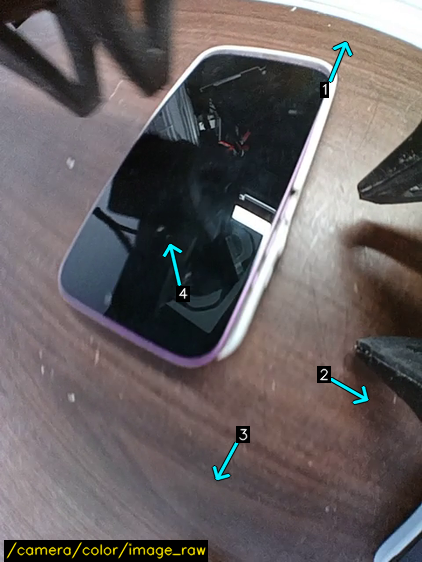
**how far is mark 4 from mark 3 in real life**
Mark 3 and mark 4 are 90 mm apart.

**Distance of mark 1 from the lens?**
In this image, the depth of mark 1 is roughly 130 mm.

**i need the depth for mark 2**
The estimated depth of mark 2 from the camera is 91 mm.

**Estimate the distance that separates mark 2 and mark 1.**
The estimated distance from mark 1 to mark 2 is 190 mm.

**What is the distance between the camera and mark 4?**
Along the camera's viewing axis, mark 4 is 103 mm out.

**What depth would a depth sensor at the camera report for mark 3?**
Looking through the camera, mark 3 is about 95 mm away.

